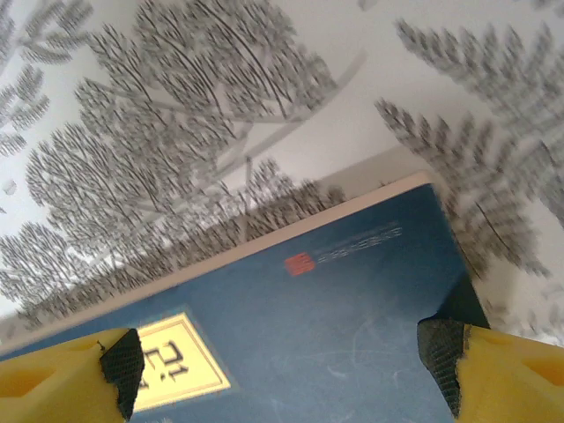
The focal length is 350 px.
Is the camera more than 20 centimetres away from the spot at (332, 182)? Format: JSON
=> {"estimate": false}
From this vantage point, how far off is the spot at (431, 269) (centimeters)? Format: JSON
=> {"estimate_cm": 8.8}
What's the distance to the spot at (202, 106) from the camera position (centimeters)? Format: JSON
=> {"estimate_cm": 9.6}
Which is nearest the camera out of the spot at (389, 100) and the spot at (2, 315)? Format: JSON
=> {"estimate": "spot at (389, 100)"}
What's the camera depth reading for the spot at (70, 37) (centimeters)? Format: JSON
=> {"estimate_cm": 9.8}
